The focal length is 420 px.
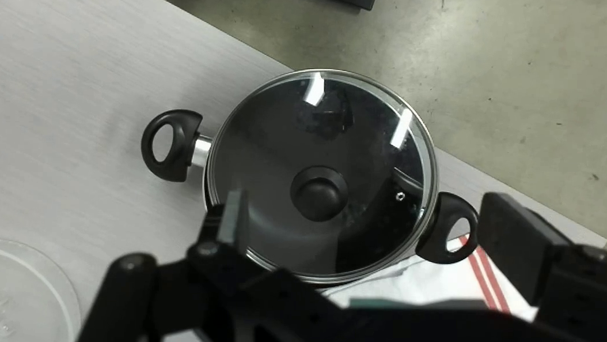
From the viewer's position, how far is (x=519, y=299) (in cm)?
61.3

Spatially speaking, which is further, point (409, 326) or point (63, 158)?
point (63, 158)

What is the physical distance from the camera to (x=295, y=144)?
47.1 cm

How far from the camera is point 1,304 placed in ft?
1.921

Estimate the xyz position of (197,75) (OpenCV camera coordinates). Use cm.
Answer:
(-13.6, -12.2, 53.1)

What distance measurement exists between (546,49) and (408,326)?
1.597 m

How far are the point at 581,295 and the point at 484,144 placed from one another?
1.497 meters

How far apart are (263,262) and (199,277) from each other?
40.2 centimetres

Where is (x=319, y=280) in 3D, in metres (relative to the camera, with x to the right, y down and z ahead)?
(0.018, 0.129, 0.506)

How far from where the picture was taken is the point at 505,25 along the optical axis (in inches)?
55.19

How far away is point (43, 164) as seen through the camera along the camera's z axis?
551mm

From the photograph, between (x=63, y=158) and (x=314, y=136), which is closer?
(x=314, y=136)

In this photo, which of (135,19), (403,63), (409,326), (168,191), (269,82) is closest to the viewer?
(409,326)

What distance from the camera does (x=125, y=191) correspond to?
1.845 ft

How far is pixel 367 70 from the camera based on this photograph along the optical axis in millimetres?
1417

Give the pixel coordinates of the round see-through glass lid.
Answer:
(322, 175)

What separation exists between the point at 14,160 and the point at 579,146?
1.630 metres

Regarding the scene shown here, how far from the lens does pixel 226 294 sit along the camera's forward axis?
0.099 metres
